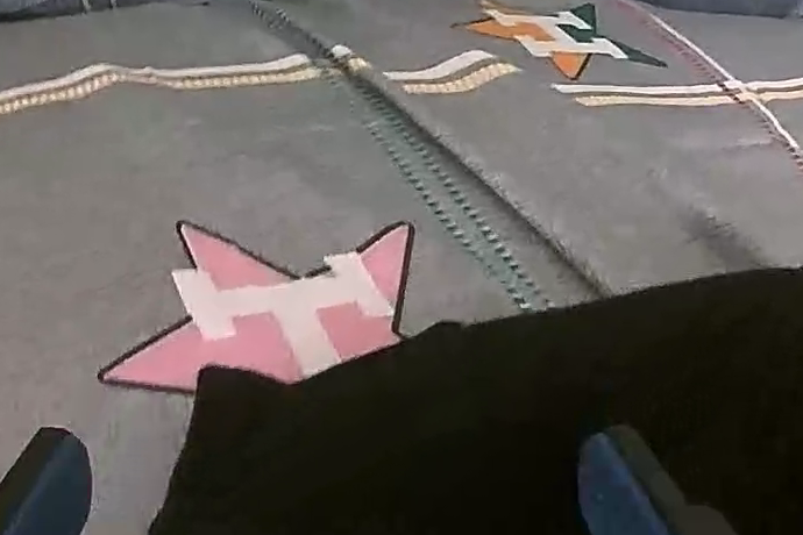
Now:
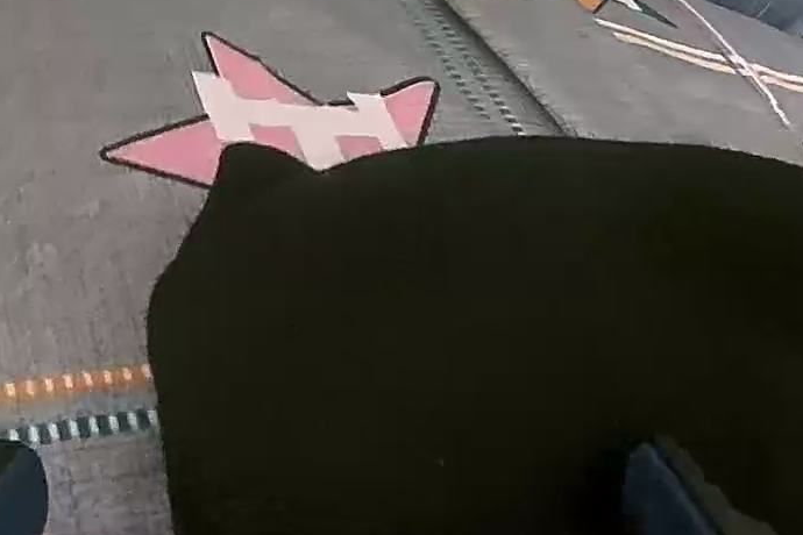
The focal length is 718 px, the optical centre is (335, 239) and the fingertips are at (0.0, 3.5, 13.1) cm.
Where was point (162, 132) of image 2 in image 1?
[150, 343]
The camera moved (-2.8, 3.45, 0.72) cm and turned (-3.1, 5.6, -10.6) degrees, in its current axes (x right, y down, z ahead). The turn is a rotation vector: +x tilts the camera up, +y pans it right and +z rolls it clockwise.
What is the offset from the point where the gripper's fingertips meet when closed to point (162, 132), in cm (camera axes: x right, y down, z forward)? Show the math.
Match in image 1: (150, 343)
Lens distortion: small
With the camera's turn undone = (150, 343) rotated by (3.1, -5.6, 10.6) degrees = (62, 263)
Parallax in y = 263 − 132 = 131 px
Pixels from centre = 263 − 239 = 24 px
Depth = (focal length × move down − pixels from centre × move ahead) ÷ parallax = (718 × 3.45 − 24 × 0.72) ÷ 131 = (2477.1 − 17.28) ÷ 131 = 2459.82 ÷ 131 = 18.8 cm
Right of the camera ≈ -4.7 cm
Down from the camera ≈ -2.9 cm
From the fingertips = (right, down, depth) − fingertips = (-4.7, -2.9, 18.8) − (0.0, 3.5, 13.1) = (-4.7, -6.4, 5.7) cm
If I closed now, would that point be between the fingertips? no
